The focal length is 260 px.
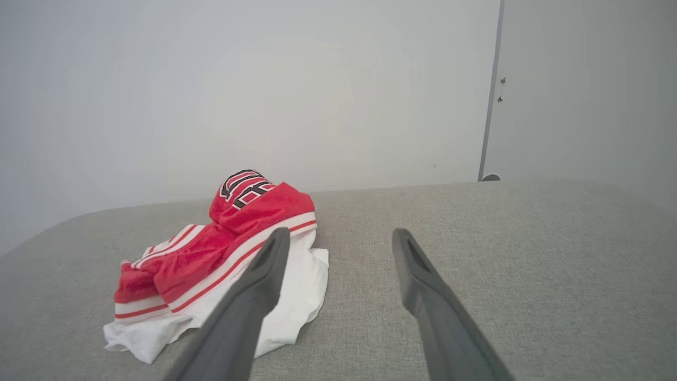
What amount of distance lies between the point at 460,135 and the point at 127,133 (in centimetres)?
77.9

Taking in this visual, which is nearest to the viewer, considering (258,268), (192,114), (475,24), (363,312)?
(258,268)

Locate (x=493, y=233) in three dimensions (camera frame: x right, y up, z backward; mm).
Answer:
(176, -49, -292)

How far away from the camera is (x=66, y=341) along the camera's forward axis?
0.796ft

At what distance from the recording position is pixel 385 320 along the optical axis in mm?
214

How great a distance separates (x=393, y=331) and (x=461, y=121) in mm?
478

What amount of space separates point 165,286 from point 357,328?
6.55 inches

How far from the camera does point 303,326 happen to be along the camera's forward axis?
22.0cm

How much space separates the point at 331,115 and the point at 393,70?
6.01 inches

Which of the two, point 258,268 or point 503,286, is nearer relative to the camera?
point 258,268

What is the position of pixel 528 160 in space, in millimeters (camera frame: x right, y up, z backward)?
(449, 70, -605)

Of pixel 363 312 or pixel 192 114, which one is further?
pixel 192 114

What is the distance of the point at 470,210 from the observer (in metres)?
0.338

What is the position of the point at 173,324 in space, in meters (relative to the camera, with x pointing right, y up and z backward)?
(-0.138, -0.114, -0.217)

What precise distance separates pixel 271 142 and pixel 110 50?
0.392 metres

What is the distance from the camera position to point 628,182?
0.601 metres

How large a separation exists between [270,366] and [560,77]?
71.2 cm

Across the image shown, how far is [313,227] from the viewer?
11.06 inches

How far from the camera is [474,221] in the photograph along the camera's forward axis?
1.027 feet

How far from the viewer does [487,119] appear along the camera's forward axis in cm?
54.9

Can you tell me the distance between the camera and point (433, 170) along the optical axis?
1.969 feet

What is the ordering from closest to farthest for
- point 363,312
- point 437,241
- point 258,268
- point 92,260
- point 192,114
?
1. point 258,268
2. point 363,312
3. point 437,241
4. point 92,260
5. point 192,114

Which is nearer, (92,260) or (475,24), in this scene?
(92,260)
